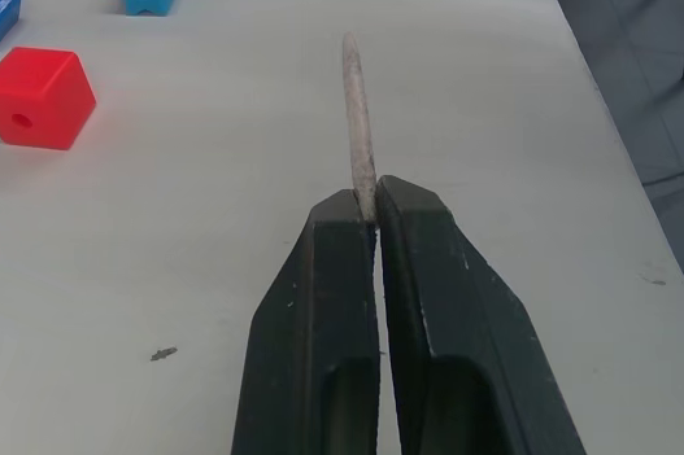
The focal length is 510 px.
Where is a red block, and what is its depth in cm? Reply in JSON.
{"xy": [35, 97], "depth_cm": 18.7}
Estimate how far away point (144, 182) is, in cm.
19.7
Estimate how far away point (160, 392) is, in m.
0.145
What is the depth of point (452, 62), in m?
0.245
